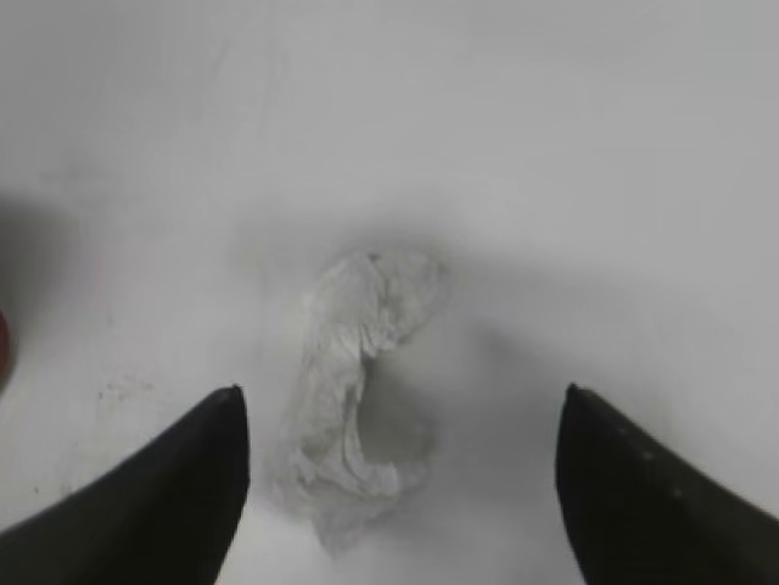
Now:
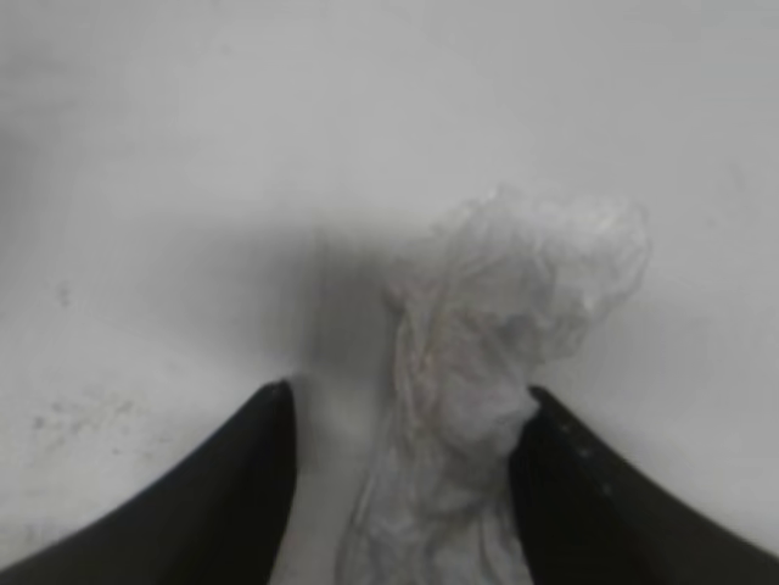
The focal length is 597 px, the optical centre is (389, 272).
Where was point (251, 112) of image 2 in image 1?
[191, 238]
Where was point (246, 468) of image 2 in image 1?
on the gripper
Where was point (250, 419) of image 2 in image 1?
on the gripper
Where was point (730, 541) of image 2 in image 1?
on the gripper
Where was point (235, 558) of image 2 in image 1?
on the gripper
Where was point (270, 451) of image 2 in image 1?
on the gripper
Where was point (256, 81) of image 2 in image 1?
[194, 214]
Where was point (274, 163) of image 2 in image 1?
[208, 275]
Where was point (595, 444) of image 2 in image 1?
on the gripper
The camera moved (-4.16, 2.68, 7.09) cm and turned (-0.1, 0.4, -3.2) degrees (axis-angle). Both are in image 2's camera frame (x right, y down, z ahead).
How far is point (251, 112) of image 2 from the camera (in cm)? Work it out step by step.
In image 1: (191, 238)
Lens distortion: small
Without the rotation = (191, 238) rotated by (0.1, -0.4, 3.2) degrees = (189, 226)
Parallax in y = 226 - 112 = 114 px
Pixels from centre = 226 - 272 = -46 px
Depth = (focal length * move down - pixels from centre * move ahead) / parallax = (597 * 2.68 - (-46) * 7.09) / 114 = (1599.96 - (-326.14)) / 114 = 1926.1 / 114 = 16.9 cm
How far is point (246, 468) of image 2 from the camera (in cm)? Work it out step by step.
In image 1: it moves with the camera, so can't triangulate
Depth ~ 8.9 cm
